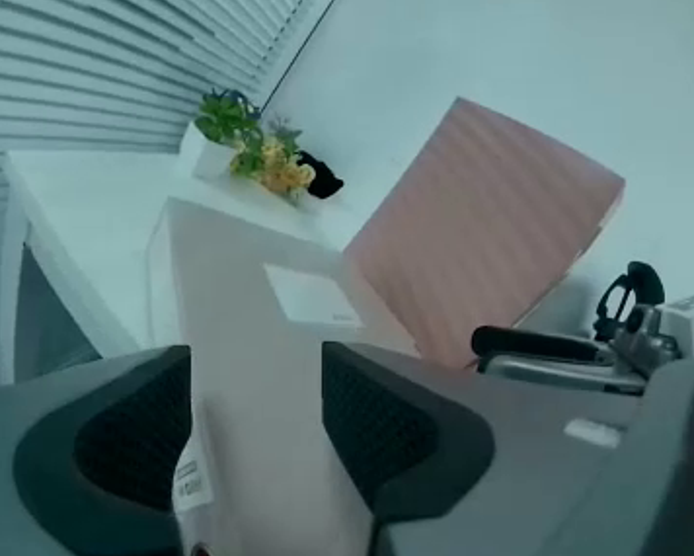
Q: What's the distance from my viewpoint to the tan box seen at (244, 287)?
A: 19.2 cm from the camera.
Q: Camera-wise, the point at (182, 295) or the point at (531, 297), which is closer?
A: The point at (182, 295) is nearer the lens.
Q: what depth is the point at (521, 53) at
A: 68.1 cm or so.
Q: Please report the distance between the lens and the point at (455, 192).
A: I'd estimate 36.5 cm.
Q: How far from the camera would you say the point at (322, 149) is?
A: I'd estimate 85.1 cm.
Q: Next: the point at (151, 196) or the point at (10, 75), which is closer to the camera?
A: That would be the point at (10, 75).
